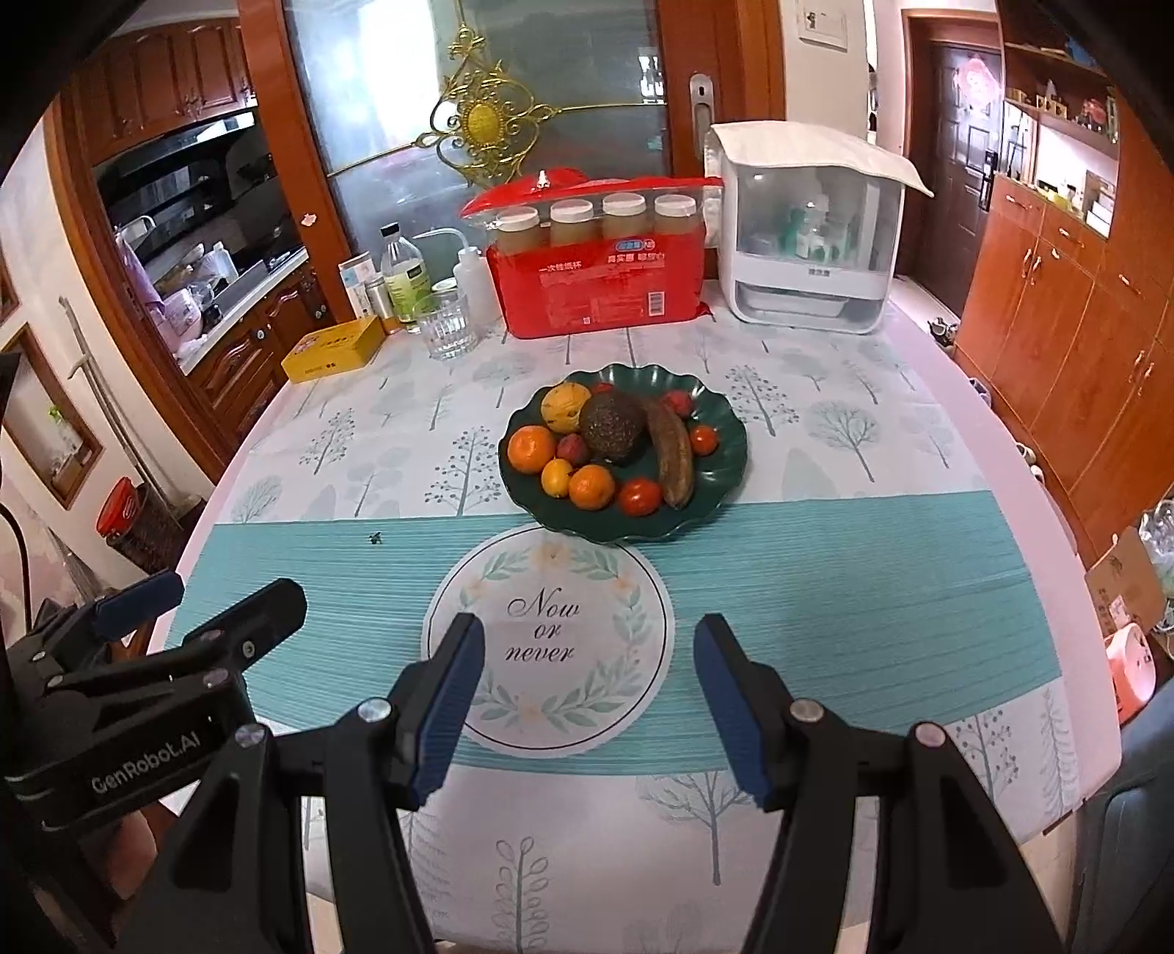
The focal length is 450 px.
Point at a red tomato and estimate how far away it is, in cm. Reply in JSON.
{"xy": [637, 494], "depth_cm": 38.0}
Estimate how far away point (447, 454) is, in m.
0.483
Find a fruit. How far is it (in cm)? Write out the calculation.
Location: (532, 445)
Endpoints: (514, 467), (547, 429)
Size in pixels = √((547 − 514)² + (467 − 429)²) = 50 px
True size ≈ 4.7 cm
Depth = focal length × true size ÷ size in pixels = 450 × 4.7 ÷ 50 = 42.3 cm
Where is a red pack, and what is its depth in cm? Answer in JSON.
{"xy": [646, 276], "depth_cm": 53.9}
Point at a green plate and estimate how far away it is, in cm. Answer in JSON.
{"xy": [719, 472], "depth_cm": 39.6}
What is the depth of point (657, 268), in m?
0.529
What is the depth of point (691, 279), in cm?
55.2
